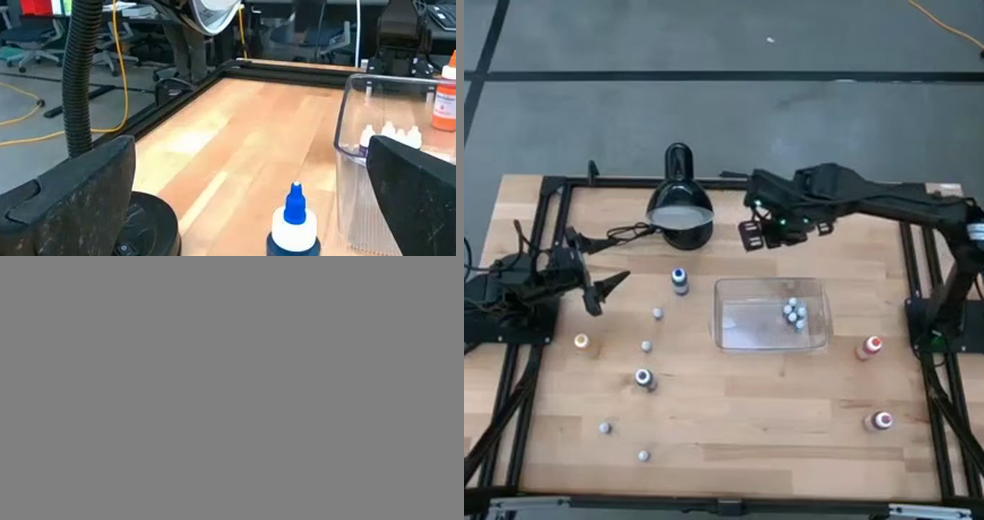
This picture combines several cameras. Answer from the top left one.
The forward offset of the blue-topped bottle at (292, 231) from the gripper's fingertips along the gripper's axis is 7.7 centimeters.
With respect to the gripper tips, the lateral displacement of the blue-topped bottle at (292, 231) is 3.1 centimeters to the right.
